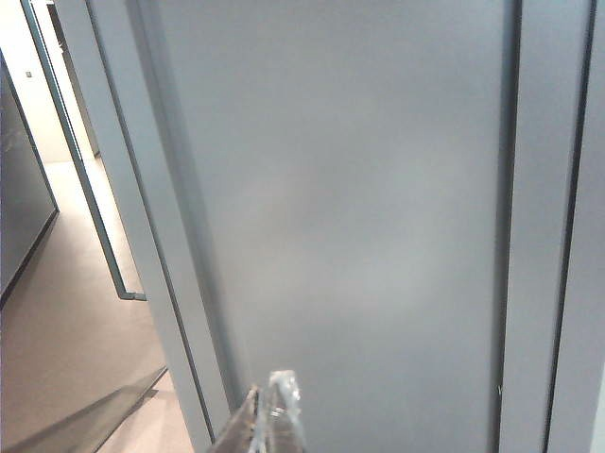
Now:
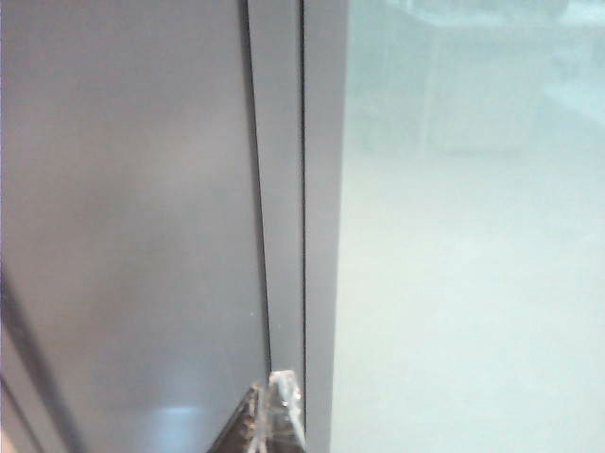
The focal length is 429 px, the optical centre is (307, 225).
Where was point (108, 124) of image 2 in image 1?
[363, 371]
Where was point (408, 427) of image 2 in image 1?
out of view
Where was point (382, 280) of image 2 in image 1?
out of view
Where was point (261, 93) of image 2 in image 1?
[510, 373]
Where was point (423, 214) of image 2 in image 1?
out of view
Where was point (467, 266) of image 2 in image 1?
out of view
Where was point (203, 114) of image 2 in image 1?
[449, 376]
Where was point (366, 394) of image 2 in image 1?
out of view
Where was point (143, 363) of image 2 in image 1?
out of view
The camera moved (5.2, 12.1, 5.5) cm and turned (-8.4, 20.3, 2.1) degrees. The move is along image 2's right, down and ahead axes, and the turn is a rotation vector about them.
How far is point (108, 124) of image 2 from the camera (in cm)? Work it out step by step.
Match in image 1: (363, 371)
Lens distortion: small
With the camera's turn undone = (363, 371) rotated by (8.4, -20.3, -2.1) degrees = (214, 305)
Shift in y = 305 - 124 = 181 px
Pixels from centre = 305 - 225 = 80 px
Depth = (focal length * move down - pixels from centre * move ahead) / shift = (429 * 12.1 - 80 * 5.5) / 181 = (5190.9 - 440) / 181 = 4750.9 / 181 = 26.2 cm
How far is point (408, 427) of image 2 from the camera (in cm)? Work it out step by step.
Match in image 1: out of view, so can't triangulate
Estimated depth ~ 44.9 cm
